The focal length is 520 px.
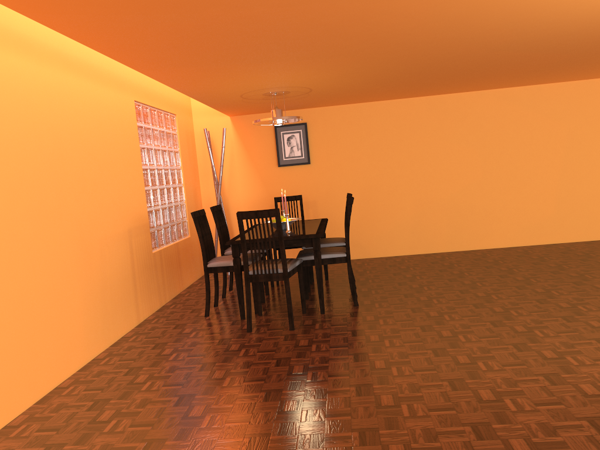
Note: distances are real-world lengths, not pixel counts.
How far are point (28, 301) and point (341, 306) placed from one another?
212 centimetres

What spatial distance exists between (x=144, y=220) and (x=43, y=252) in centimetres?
144

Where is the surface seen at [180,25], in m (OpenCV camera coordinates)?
(-0.54, -0.90, 2.34)

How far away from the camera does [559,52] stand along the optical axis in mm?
3811

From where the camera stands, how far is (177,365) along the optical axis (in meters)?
2.91

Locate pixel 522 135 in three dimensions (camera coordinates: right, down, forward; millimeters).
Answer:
(2384, -964, 5572)

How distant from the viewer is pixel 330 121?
571 cm

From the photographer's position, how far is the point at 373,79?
4.23 meters

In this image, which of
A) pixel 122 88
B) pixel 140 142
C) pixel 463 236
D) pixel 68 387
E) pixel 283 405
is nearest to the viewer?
pixel 283 405

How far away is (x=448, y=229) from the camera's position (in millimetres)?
5735

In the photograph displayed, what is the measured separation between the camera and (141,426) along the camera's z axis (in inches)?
87.1

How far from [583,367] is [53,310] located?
267 centimetres

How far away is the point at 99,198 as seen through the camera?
343 centimetres

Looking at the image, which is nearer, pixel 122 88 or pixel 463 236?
pixel 122 88

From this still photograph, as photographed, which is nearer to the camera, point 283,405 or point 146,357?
point 283,405

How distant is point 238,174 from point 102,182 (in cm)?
246

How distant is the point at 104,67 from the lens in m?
3.68

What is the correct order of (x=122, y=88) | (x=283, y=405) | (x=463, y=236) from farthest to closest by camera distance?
(x=463, y=236), (x=122, y=88), (x=283, y=405)

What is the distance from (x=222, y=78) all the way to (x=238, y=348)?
184 centimetres

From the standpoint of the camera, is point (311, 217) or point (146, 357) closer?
point (146, 357)

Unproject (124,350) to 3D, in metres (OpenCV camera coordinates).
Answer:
(-1.11, 0.79, 3.28)

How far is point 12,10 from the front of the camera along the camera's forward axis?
8.70 ft

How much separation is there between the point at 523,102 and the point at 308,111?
2.30m
